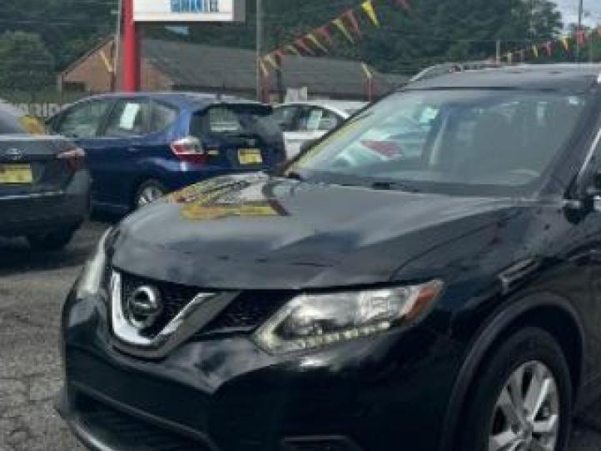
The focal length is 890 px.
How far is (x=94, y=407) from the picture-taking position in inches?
128

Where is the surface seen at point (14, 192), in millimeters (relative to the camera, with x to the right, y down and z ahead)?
(-2234, -267, 7384)

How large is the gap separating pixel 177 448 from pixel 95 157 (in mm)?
7504

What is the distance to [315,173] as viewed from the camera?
13.5 feet

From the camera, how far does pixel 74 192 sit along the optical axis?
777 centimetres

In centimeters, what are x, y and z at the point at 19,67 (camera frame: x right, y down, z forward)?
(-2064, -1176, 6877)

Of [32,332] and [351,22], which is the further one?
[351,22]

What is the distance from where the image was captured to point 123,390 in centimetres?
305

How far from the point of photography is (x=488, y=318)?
291 cm

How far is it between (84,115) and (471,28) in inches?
2410

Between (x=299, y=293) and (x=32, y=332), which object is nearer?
(x=299, y=293)

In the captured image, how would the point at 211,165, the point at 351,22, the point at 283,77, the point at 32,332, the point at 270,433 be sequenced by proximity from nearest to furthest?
the point at 270,433 < the point at 32,332 < the point at 211,165 < the point at 351,22 < the point at 283,77

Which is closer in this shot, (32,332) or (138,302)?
(138,302)

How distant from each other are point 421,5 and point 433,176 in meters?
71.2

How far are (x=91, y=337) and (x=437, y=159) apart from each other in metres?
1.63

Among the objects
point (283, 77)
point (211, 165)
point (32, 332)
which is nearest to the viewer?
point (32, 332)

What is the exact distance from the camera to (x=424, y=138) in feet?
13.6

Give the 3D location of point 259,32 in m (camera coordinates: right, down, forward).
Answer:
(-1.67, -7.92, 36.58)

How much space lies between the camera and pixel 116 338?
10.2 feet

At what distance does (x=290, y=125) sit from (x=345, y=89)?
186ft

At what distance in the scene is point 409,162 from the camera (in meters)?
3.97

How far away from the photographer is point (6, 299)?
21.9 ft

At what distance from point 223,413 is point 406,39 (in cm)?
7520
